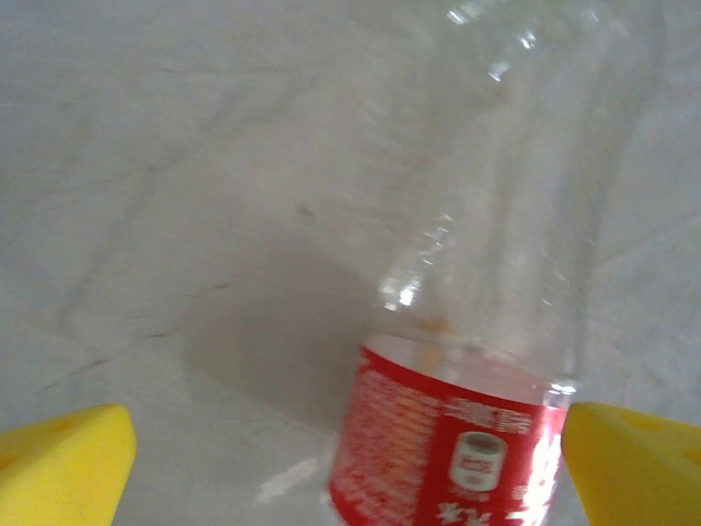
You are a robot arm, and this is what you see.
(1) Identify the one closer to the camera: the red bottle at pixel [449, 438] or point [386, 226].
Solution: red bottle at pixel [449, 438]
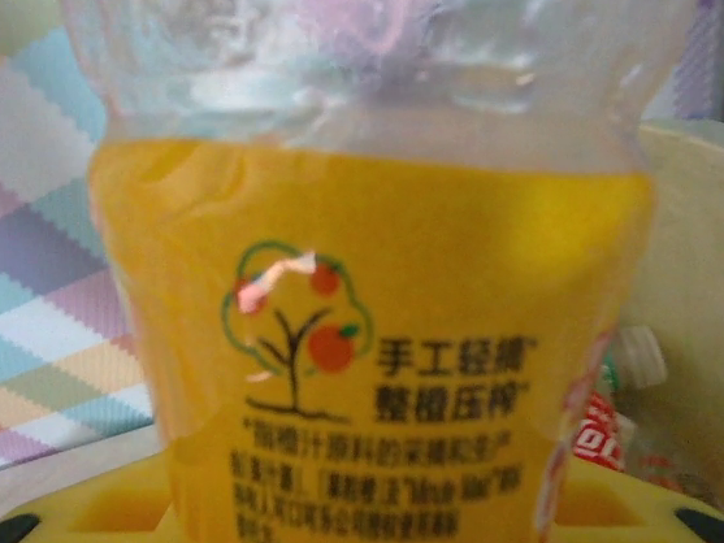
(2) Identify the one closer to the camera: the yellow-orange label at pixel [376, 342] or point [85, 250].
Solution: yellow-orange label at pixel [376, 342]
